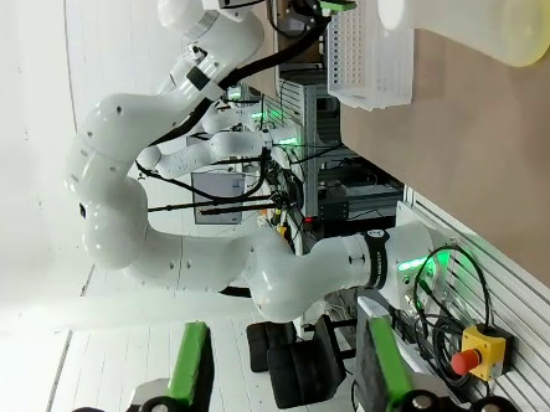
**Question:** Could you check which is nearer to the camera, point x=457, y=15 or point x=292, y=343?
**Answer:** point x=457, y=15

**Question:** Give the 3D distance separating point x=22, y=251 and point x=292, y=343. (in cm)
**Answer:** ~311.3 centimeters

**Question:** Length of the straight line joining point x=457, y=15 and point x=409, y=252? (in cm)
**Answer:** ~50.6 centimeters

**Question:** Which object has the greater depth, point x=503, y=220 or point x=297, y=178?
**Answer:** point x=297, y=178

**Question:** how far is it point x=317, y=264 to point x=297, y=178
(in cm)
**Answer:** ~122.4 centimeters

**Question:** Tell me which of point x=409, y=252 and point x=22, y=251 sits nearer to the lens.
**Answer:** point x=409, y=252

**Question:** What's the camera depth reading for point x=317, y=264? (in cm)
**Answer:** ~84.8 centimeters

